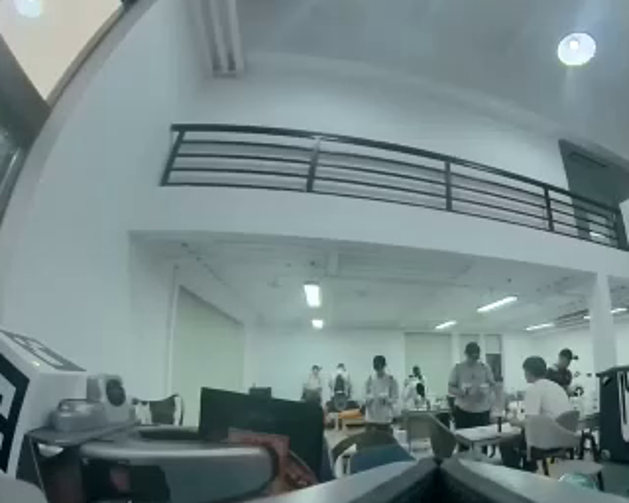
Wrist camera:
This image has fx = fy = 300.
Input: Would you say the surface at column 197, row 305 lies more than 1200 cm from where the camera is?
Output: Nope
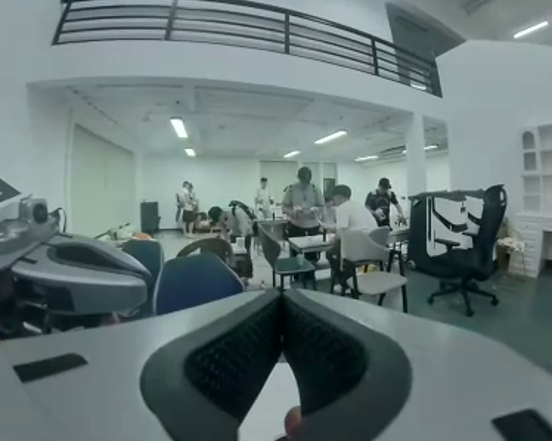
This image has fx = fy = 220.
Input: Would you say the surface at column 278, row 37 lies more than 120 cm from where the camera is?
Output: Yep
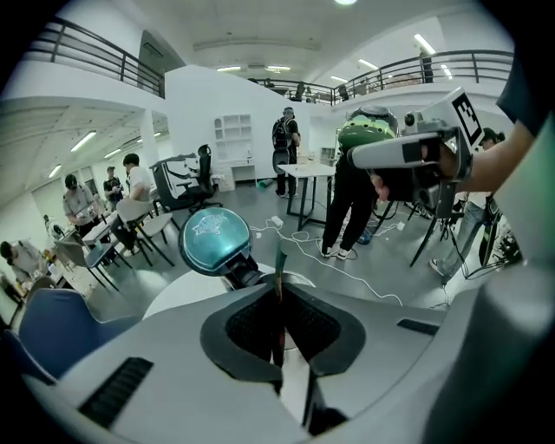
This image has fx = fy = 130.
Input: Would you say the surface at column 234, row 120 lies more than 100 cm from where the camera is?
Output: Yep
